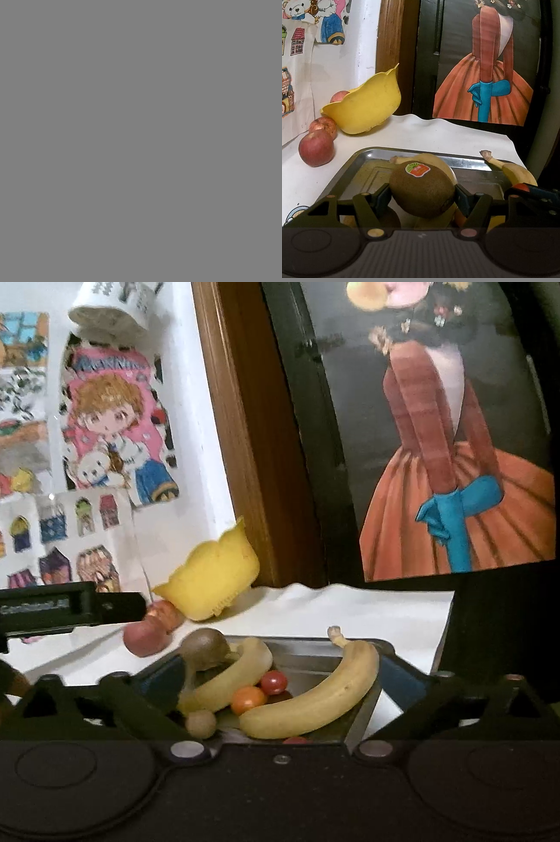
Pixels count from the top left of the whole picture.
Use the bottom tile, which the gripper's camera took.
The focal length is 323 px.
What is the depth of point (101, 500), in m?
0.497
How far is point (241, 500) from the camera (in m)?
0.679
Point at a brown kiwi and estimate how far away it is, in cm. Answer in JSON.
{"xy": [205, 649], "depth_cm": 34.9}
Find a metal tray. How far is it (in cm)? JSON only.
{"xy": [301, 657], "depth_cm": 36.7}
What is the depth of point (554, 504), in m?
0.633
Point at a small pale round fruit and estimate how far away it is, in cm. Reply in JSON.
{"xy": [200, 724], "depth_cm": 25.5}
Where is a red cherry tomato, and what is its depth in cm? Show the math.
Pixel: (275, 681)
Endpoints: (264, 674), (283, 692)
Size in pixels = √((283 − 264)² + (692 − 674)²) = 26 px
Actual size ≈ 2.6 cm
Depth = focal length × actual size / size in pixels = 323 × 2.6 / 26 = 32.3 cm
